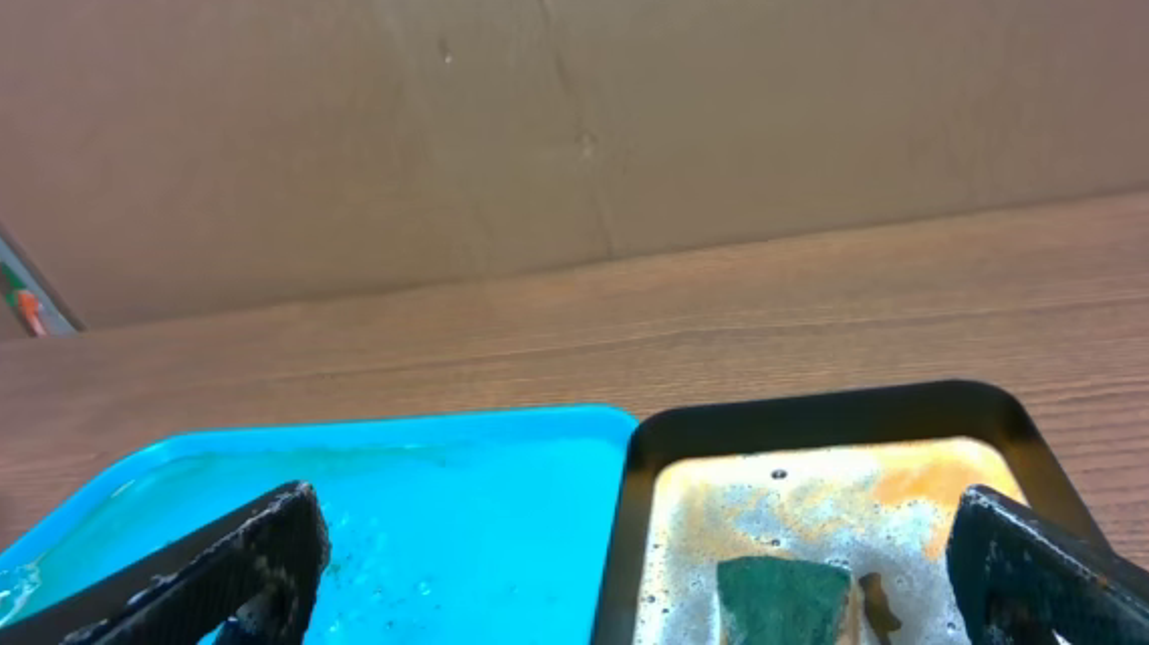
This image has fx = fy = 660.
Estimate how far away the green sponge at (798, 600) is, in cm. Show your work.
Physical span ≈ 4.8 cm
Edges: (720, 600), (847, 600)
Span in the image = 847 - 720 = 127 px
Distance from the camera = focal length × physical span / span in the image = 660 × 4.8 / 127 = 24.9 cm
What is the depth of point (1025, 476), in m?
0.292
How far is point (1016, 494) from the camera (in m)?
0.291
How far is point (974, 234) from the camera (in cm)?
54.4
